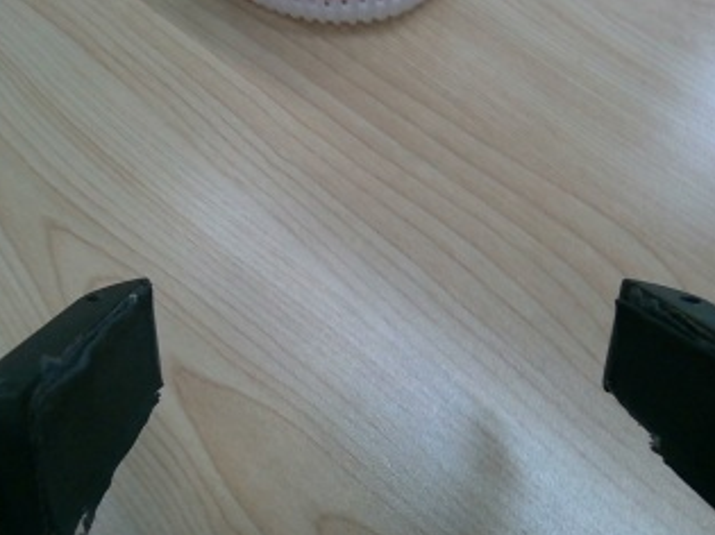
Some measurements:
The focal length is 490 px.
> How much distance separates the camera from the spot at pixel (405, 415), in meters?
0.135 m
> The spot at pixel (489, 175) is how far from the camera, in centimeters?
17.6 cm
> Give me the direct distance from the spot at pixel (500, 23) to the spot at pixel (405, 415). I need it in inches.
6.9 in
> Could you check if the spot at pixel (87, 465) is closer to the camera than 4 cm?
no
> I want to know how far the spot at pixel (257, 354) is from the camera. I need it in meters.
0.142 m
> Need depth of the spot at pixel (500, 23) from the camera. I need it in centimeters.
21.7 cm
